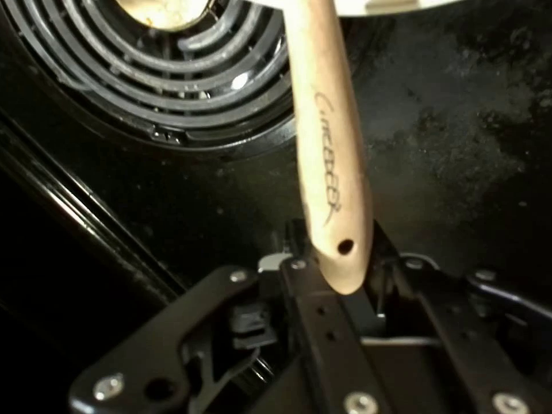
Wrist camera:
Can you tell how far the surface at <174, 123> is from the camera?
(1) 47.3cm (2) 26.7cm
(2) 26.7cm
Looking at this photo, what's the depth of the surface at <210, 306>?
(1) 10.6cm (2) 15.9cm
(1) 10.6cm
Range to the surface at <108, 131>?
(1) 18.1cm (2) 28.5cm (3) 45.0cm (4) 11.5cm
(2) 28.5cm
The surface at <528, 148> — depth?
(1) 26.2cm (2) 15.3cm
(1) 26.2cm
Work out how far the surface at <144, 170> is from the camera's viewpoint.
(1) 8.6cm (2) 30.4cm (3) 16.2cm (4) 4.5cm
(2) 30.4cm
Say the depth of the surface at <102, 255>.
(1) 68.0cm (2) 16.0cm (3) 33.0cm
(3) 33.0cm
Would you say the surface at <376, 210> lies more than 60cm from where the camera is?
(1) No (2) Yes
(1) No
